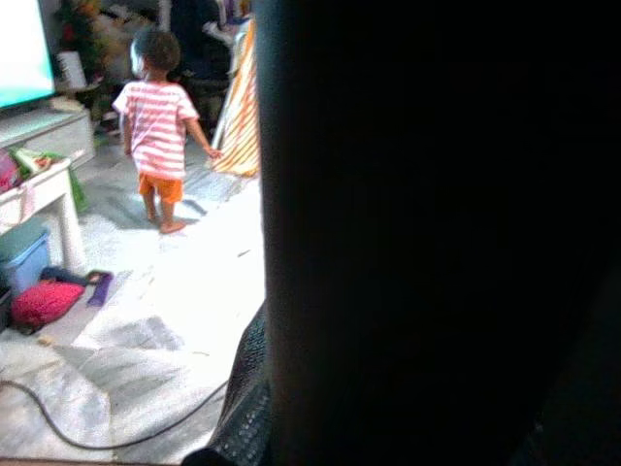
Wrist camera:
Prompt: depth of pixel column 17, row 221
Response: 102.8 cm

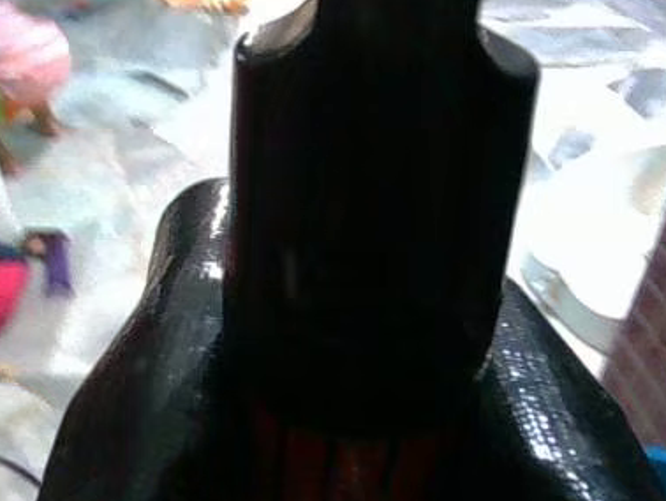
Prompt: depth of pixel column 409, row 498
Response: 6.7 cm

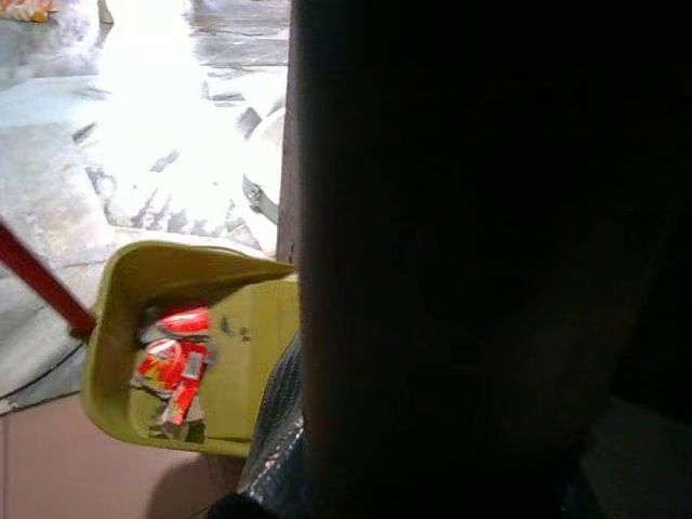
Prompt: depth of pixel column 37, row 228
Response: 107.7 cm

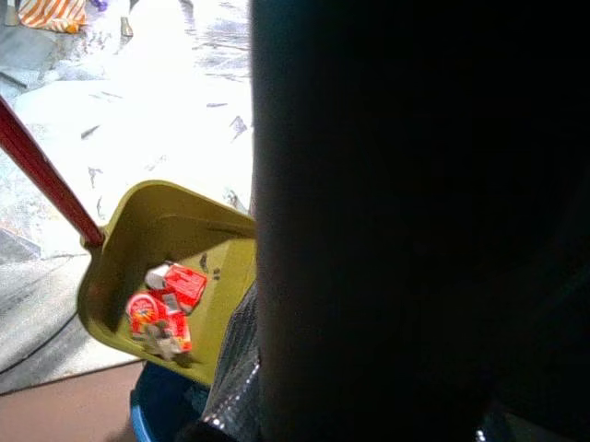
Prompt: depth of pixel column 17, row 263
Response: 93.0 cm

